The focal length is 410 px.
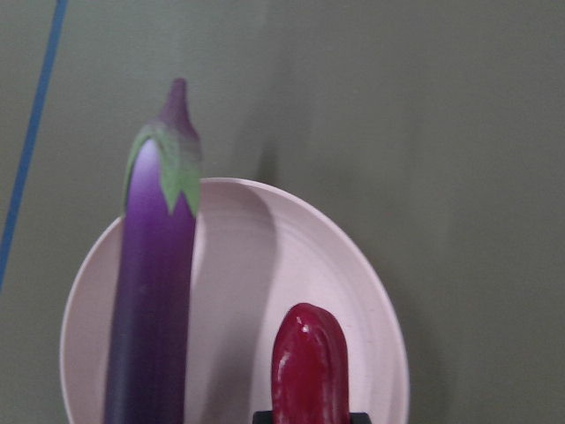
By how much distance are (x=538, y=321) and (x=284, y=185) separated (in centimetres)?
15.3

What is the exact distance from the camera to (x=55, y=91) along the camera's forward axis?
0.31 meters

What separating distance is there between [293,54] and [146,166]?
0.396ft

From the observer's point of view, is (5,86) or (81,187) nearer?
(81,187)

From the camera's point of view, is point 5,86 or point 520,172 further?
point 5,86

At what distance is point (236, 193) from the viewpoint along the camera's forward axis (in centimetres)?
23.3

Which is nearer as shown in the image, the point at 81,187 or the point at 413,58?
the point at 413,58

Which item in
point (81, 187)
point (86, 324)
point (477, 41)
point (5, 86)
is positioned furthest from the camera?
point (5, 86)

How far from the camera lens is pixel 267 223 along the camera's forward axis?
0.782 feet

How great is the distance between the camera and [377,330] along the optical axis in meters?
0.21

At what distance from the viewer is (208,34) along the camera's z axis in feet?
0.91

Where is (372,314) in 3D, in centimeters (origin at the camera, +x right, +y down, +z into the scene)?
(4.6, 5.2, 21.0)

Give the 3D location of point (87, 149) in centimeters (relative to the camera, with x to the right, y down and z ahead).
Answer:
(-14.0, -4.6, 29.5)

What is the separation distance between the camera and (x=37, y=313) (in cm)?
29.2

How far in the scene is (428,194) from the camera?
8.92 inches

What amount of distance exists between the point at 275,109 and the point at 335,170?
0.06 metres

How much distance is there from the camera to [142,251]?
0.658 ft

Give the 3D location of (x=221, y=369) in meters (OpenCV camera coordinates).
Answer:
(-0.036, 0.091, 0.238)

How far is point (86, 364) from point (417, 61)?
0.883ft

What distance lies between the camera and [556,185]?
0.21 metres

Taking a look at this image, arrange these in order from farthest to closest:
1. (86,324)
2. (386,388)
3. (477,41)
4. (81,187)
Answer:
(81,187)
(86,324)
(477,41)
(386,388)

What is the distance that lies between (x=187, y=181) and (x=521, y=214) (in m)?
0.17

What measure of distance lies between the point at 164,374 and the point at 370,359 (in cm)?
10.5
